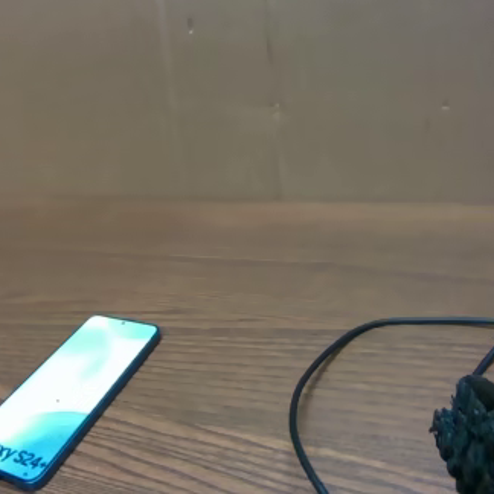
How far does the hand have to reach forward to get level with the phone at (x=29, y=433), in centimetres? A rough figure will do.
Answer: 17
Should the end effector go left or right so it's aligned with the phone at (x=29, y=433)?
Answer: left
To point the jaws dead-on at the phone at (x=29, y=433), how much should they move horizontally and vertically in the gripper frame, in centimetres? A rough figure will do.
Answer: 13 to the left, 20 down
